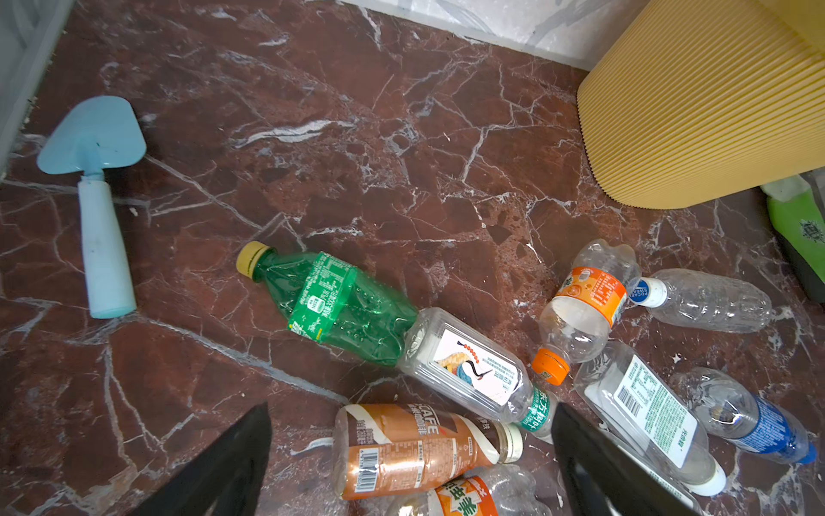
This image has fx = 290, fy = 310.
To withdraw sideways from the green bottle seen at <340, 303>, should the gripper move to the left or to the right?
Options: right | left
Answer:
right
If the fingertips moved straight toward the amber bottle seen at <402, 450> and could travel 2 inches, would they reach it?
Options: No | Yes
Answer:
No
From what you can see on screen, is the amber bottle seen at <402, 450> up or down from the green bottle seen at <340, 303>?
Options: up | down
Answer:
down
